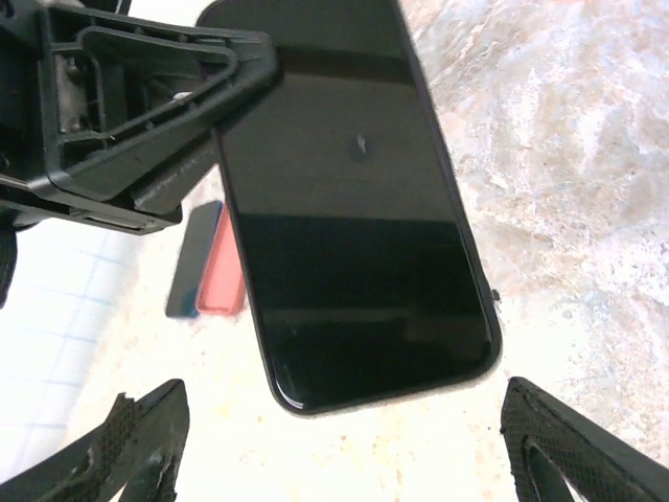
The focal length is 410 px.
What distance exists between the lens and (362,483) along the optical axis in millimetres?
265

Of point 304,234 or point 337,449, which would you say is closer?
point 304,234

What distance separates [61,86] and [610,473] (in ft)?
0.566

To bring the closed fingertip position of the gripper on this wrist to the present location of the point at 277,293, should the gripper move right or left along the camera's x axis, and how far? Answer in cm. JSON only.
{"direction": "left", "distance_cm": 2.1}

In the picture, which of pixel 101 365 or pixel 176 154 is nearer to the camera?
pixel 176 154

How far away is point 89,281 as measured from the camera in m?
0.680

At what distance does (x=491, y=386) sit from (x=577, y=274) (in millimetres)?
79

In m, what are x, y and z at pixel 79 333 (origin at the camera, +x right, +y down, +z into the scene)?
(-0.424, 0.134, 0.665)

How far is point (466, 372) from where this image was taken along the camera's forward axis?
4.65 inches

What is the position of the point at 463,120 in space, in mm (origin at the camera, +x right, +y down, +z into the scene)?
(96, -101, 314)

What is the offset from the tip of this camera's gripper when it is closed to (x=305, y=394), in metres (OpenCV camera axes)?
(-0.012, 0.010, 0.032)

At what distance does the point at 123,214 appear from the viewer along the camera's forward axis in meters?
0.161

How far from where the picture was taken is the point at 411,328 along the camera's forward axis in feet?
0.400

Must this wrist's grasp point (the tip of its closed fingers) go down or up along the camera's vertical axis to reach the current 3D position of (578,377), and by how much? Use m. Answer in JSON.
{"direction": "down", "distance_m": 0.030}

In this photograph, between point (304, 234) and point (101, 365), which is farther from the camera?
point (101, 365)

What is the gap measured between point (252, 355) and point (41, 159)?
0.280 metres

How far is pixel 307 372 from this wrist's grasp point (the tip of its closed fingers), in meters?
0.035

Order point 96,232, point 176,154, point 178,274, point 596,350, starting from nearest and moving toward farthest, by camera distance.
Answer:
point 176,154
point 596,350
point 178,274
point 96,232

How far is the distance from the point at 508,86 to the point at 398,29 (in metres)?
0.203

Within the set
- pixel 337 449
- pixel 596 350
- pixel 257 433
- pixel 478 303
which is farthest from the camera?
pixel 257 433

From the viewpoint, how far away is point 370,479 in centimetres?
26.2

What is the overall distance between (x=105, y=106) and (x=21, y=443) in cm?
69.3

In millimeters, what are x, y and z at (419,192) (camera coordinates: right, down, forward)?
(25, -18, 125)

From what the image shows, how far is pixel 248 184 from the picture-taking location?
13.7 centimetres

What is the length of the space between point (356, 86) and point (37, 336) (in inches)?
27.68

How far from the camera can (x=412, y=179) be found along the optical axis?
0.411 feet

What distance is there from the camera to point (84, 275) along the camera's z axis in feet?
2.210
